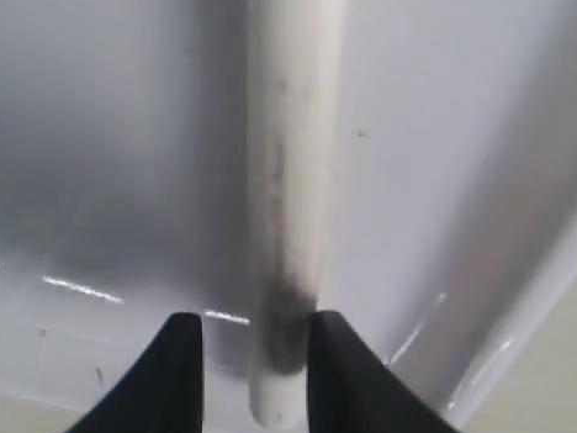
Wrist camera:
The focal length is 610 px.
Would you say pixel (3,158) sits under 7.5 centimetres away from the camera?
no
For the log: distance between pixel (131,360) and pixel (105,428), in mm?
85
